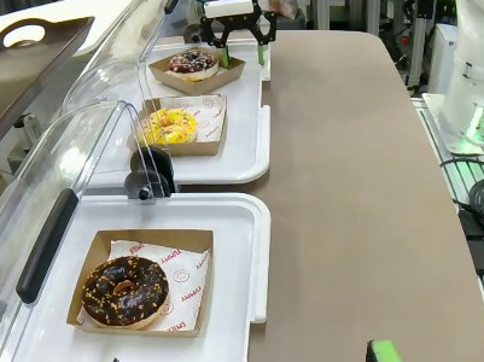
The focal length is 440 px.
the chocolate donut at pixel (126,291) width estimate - 90 mm
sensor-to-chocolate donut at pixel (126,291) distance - 451 mm
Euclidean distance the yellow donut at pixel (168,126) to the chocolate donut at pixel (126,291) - 304 mm
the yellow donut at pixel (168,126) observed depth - 654 mm
